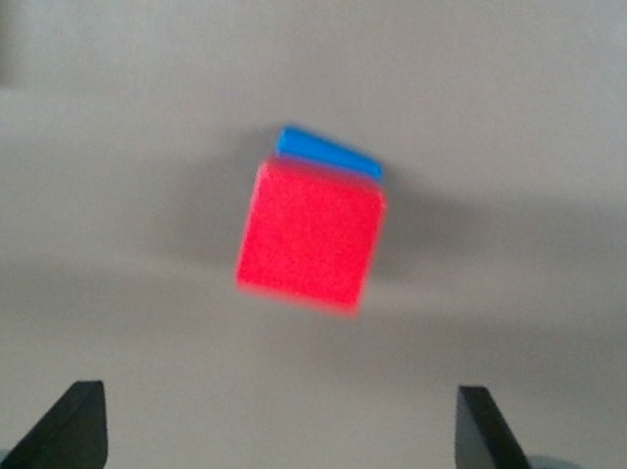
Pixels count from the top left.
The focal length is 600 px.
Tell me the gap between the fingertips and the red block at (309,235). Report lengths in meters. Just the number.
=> 0.077
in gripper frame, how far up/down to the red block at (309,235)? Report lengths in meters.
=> up by 0.032
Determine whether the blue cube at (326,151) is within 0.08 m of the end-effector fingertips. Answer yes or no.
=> no
